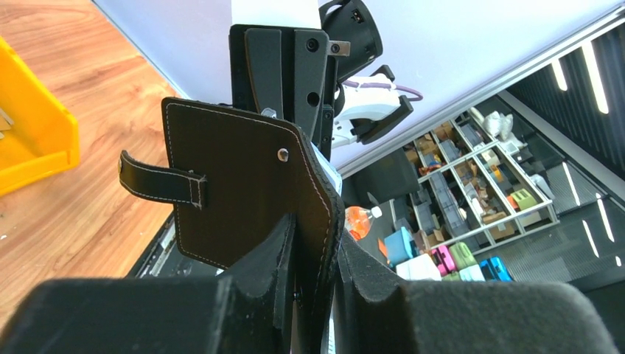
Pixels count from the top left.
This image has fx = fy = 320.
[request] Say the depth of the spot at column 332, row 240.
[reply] 10.1 centimetres
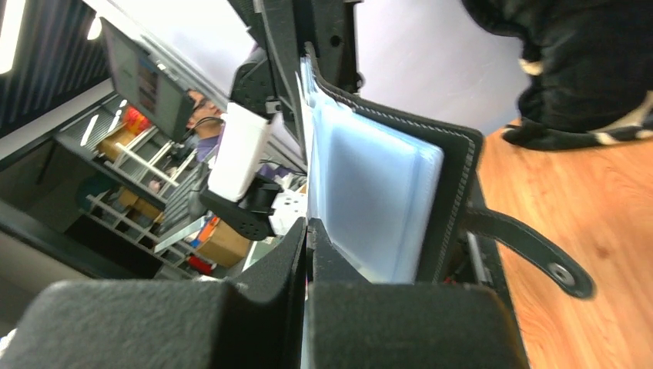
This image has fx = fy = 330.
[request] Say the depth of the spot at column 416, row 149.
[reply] 13.3 centimetres
